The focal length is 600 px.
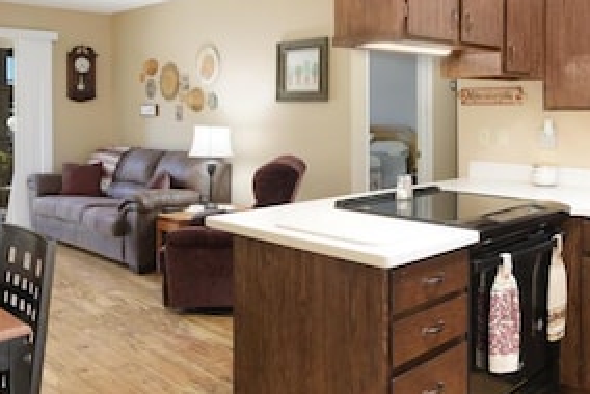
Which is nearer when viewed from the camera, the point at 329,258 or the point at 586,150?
the point at 329,258

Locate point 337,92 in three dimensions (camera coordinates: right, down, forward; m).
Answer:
(0.34, -0.84, 4.62)

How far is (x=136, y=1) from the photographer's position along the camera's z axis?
20.4 feet

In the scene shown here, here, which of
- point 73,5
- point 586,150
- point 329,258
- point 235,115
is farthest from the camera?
point 73,5

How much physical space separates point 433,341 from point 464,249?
0.32m

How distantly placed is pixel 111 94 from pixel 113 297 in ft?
11.7

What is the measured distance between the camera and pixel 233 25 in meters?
5.45

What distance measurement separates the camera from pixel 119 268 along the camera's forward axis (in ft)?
17.3

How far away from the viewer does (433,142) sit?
5.26 metres

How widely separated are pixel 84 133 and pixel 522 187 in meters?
5.40

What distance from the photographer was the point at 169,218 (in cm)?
472

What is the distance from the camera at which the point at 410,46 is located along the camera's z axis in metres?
2.46

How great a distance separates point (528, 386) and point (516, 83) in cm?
160

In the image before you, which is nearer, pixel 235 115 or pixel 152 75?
pixel 235 115

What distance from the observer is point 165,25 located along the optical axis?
6291 mm

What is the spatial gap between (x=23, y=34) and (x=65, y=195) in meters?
1.84

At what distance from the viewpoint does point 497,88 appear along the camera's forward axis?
334 cm

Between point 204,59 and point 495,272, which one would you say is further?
point 204,59

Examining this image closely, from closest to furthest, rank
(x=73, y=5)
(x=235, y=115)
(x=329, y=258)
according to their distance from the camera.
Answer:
1. (x=329, y=258)
2. (x=235, y=115)
3. (x=73, y=5)

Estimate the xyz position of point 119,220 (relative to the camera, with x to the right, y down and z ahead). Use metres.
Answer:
(-1.42, 0.16, 5.07)

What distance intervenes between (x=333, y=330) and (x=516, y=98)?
6.48ft

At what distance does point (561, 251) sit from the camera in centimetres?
257

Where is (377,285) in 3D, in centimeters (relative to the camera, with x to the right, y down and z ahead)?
(25, 25, 182)
